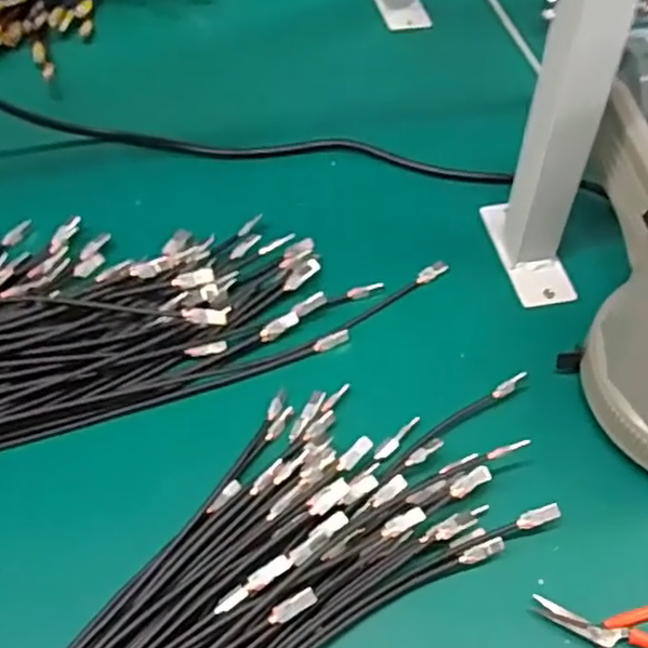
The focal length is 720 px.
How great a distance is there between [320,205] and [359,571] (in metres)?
0.30

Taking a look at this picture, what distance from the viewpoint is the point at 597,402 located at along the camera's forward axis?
41.2cm

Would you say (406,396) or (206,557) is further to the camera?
(406,396)

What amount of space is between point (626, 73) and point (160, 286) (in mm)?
324

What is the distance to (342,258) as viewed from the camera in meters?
0.51

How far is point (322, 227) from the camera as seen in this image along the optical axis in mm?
540

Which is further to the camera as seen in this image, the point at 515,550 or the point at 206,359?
the point at 206,359

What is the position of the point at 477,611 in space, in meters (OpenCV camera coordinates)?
(0.079, 0.147, 0.346)

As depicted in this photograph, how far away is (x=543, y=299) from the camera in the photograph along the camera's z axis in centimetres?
48.9

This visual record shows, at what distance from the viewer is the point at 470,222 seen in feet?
1.78

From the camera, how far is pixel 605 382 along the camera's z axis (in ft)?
1.33

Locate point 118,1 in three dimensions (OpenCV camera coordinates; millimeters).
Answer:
(-174, -274, 729)

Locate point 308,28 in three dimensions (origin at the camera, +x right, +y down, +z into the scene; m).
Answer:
(-0.008, -0.260, 0.725)

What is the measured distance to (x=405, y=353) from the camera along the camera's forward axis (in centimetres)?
46.0

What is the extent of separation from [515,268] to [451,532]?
21.5 centimetres

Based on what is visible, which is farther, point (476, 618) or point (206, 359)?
point (206, 359)

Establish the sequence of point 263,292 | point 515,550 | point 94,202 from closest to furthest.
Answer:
point 515,550 → point 263,292 → point 94,202

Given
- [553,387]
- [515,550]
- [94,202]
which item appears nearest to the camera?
[515,550]

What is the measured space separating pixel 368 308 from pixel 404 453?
0.12 meters

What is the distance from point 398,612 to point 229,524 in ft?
0.33

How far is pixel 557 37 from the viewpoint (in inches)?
16.08

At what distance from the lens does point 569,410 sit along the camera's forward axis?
42.6 cm

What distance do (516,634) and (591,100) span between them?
0.958ft
